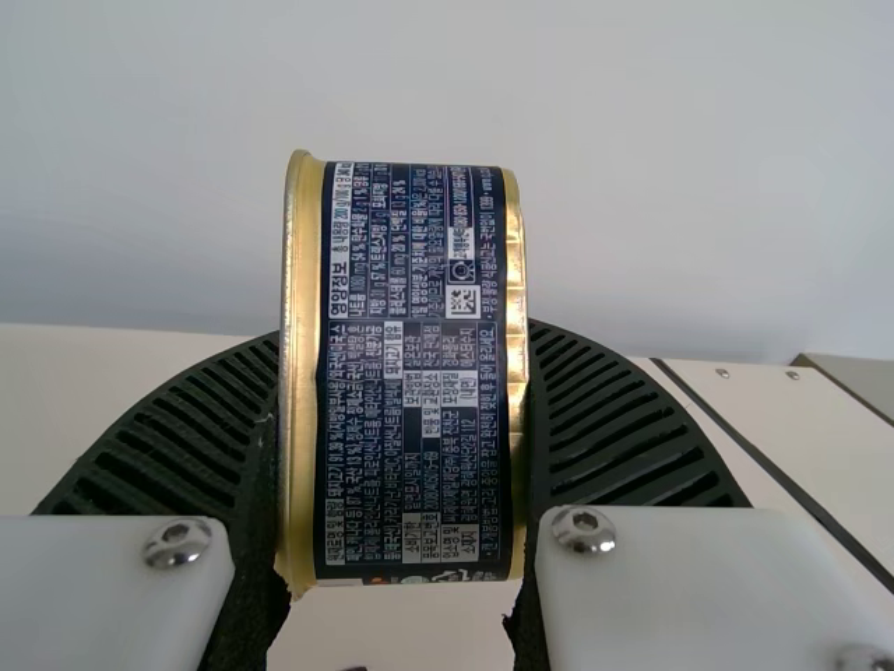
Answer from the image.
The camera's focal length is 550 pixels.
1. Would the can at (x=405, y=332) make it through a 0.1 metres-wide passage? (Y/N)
Y
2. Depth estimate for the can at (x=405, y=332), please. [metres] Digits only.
0.102
